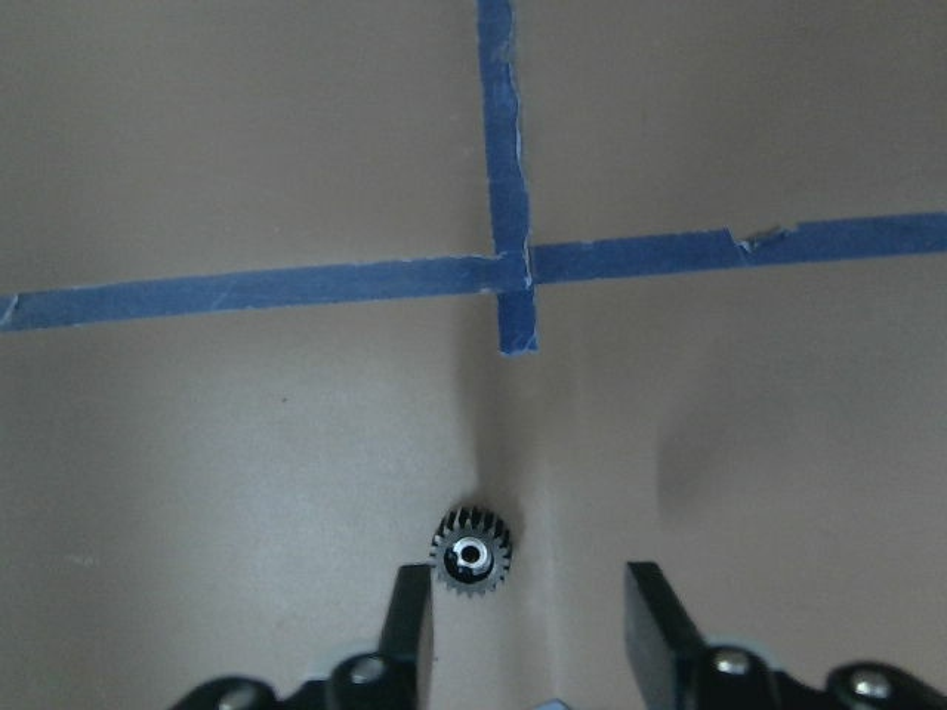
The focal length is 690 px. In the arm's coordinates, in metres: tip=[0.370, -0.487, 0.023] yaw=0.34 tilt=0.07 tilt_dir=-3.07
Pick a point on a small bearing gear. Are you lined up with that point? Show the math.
Small bearing gear: at (471, 548)
Going straight down, the gripper lands at: (527, 554)
Gap right in the image ≈ -0.014 m
Gap up in the image ≈ 0.004 m
Image right, in the arm's axes = (cos(yaw), sin(yaw)) = (cos(0.34), sin(0.34)) = (0.943, 0.333)
Image up, in the arm's axes = (-sin(yaw), cos(yaw)) = (-0.333, 0.943)
Move = gap right × image right + gap up × image up = -0.014 × (0.943, 0.333) + 0.004 × (-0.333, 0.943) = (-0.015, -0.001) m
New position = tip + move = (0.370, -0.487) + (-0.015, -0.001) = (0.355, -0.488) m
Length of the move = √((-0.015)² + (-0.001)²) = 0.015 m
Lined up (within 0.02 m)? 0.015 < 0.02, so yes
